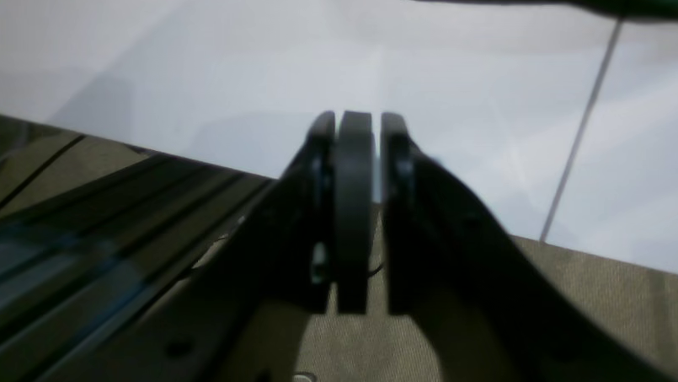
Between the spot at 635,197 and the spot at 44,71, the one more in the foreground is the spot at 635,197.
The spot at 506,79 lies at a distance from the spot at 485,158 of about 25 mm.
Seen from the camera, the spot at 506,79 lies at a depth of 137 mm.
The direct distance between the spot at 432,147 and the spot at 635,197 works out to 65 mm.
